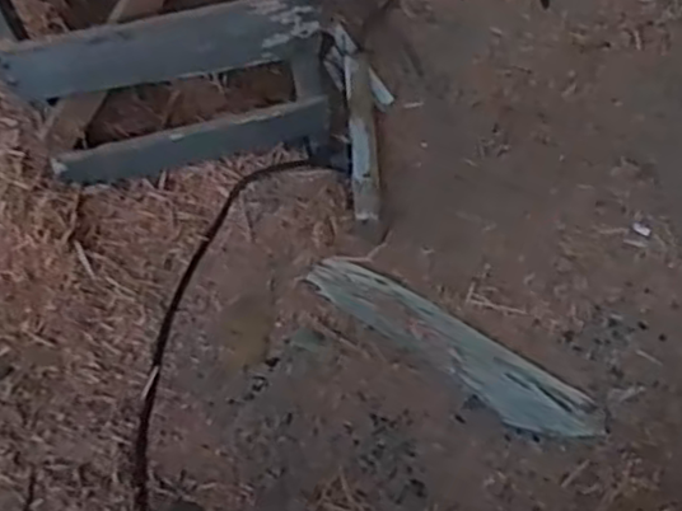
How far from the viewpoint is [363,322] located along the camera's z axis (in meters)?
0.907

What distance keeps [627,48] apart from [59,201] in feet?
2.360

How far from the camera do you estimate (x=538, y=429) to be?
32.08 inches

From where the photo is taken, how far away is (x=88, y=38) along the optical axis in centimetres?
82.7

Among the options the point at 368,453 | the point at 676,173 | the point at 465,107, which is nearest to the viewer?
the point at 368,453

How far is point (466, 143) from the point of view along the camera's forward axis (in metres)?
1.048

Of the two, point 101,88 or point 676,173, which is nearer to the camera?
point 101,88

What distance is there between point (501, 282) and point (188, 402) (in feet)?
1.133

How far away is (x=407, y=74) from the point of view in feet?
3.707

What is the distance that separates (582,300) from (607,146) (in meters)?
0.221

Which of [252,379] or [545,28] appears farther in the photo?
[545,28]

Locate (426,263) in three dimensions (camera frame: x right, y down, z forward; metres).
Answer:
(0.093, 0.009, 0.941)

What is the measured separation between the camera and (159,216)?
1.005 metres

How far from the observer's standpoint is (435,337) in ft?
2.930

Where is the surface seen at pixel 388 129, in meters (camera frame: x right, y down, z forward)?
(0.060, -0.158, 1.093)

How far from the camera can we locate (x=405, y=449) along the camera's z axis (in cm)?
82.9

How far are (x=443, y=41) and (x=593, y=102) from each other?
0.725 ft

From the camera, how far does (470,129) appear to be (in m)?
1.058

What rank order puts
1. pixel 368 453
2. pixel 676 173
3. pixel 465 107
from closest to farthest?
pixel 368 453 → pixel 676 173 → pixel 465 107

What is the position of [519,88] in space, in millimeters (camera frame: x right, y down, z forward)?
(223, -208, 1083)

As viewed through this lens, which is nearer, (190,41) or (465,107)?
(190,41)

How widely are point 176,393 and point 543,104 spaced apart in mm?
552

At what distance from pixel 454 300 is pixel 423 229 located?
0.099 meters
